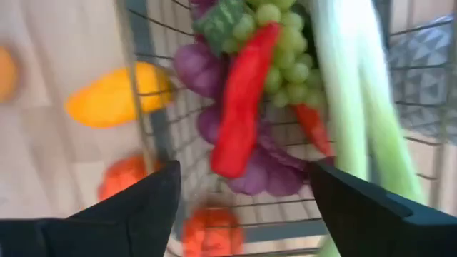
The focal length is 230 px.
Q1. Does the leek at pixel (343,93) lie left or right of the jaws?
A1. right

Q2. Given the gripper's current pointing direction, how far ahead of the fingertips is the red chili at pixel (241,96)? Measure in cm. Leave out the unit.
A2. 7.4

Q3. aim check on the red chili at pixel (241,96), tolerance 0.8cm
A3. no

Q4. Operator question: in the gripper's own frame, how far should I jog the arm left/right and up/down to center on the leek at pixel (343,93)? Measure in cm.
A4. right 8.0, up 2.1

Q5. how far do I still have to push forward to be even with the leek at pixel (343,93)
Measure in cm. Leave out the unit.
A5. 8.1

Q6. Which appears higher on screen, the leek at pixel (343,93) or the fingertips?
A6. the leek at pixel (343,93)

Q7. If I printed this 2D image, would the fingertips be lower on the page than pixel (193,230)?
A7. no

